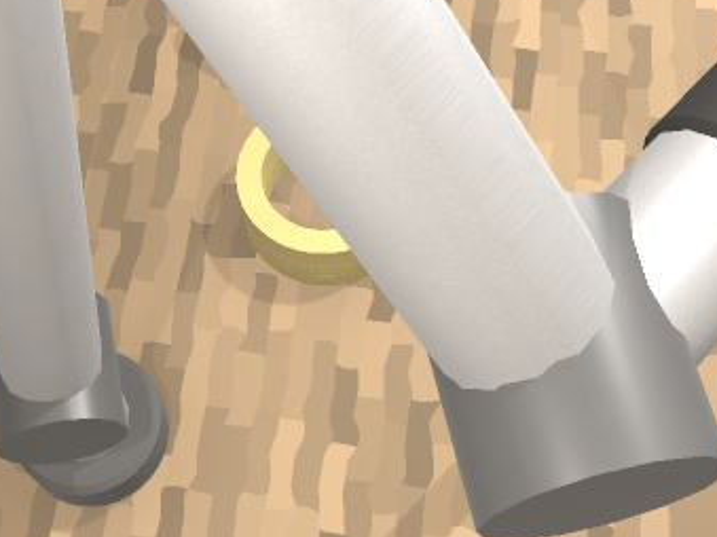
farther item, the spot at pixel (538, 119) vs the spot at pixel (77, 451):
The spot at pixel (538, 119).
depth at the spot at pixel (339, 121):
25.8 centimeters.
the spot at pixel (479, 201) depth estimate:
27.2 centimeters.
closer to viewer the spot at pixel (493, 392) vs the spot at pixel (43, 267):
The spot at pixel (493, 392).
